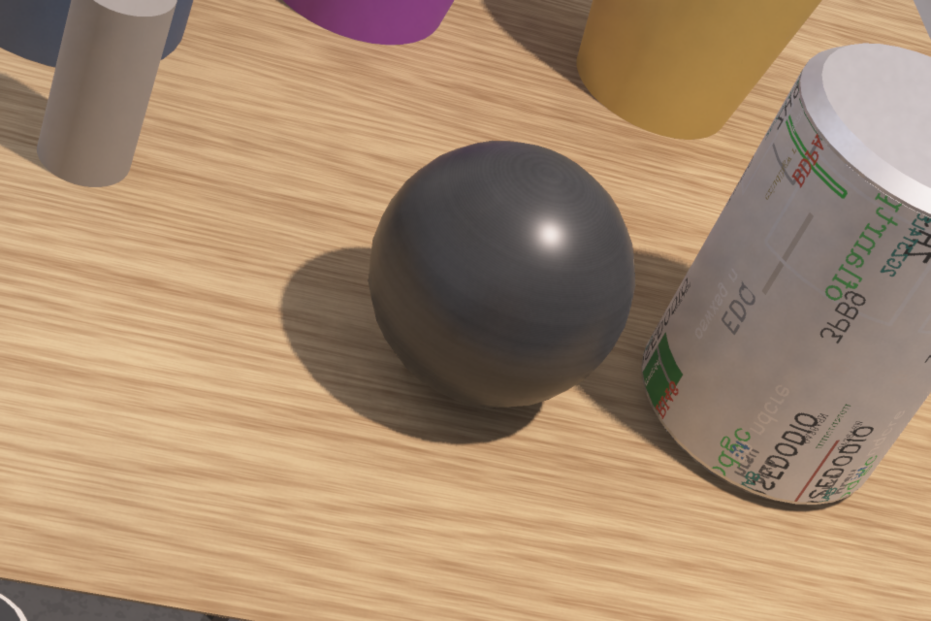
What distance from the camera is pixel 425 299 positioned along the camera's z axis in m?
0.438

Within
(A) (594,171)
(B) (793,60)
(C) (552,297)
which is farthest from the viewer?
(B) (793,60)

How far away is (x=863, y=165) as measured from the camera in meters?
0.425

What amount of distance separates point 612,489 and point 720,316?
5.4cm

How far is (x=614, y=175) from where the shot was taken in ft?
1.914

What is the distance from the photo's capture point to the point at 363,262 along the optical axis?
0.507 m

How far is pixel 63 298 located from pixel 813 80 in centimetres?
19.9

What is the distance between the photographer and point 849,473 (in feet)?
1.591

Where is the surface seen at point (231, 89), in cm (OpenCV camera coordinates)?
(-7.2, -6.8, 54.6)

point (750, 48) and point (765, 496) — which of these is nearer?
point (765, 496)

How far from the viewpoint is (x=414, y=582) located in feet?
1.396

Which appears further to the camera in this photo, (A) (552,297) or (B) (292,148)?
(B) (292,148)

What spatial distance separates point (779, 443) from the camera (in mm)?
473

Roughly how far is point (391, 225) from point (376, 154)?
0.101m

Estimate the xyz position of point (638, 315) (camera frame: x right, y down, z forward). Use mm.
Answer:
(52, 2, 532)

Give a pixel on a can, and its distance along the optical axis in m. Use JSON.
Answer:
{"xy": [811, 289], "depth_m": 0.445}

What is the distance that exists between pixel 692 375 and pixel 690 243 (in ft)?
0.323

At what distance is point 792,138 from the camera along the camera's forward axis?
0.442 m
